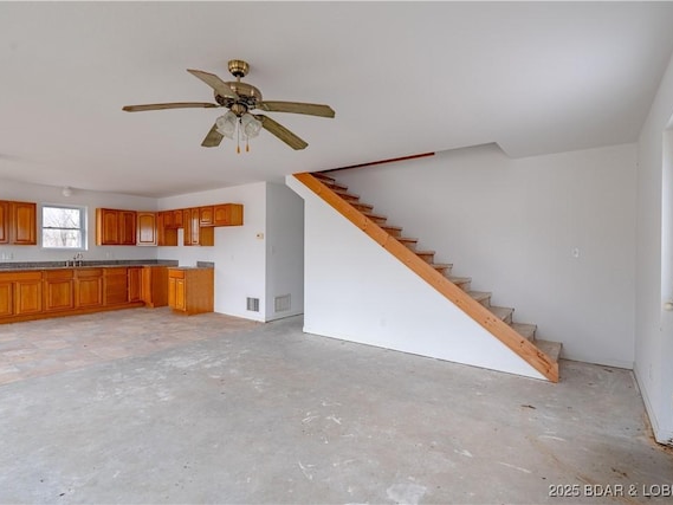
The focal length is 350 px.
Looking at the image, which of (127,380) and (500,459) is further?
(127,380)

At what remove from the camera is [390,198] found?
5.59 metres

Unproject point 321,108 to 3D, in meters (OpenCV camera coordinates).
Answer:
(-0.09, -0.90, 2.16)

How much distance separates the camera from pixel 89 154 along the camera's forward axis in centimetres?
448

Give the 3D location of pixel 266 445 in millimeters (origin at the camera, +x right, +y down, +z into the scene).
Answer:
(-473, 1309, 2361)

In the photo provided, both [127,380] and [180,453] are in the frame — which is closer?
[180,453]

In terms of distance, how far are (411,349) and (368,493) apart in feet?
8.95

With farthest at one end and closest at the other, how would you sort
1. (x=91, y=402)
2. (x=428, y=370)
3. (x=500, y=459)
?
(x=428, y=370), (x=91, y=402), (x=500, y=459)

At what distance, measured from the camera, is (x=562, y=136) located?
362 centimetres

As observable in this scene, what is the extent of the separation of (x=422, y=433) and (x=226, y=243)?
5.50 metres

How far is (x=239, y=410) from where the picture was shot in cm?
285

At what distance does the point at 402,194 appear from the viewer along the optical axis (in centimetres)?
548

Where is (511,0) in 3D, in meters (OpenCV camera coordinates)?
(0.84, -1.21, 1.67)

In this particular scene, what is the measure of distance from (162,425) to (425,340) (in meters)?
3.02

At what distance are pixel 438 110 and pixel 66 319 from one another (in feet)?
23.7

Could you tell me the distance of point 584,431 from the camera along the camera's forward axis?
2.55 meters

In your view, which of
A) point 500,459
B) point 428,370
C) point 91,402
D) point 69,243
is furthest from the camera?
point 69,243

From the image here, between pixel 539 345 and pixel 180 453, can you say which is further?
pixel 539 345

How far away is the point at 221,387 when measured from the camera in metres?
3.33

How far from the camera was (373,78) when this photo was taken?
245cm

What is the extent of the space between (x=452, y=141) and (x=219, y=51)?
104 inches

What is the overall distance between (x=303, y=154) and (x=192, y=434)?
3237 millimetres

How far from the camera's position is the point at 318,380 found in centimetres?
353
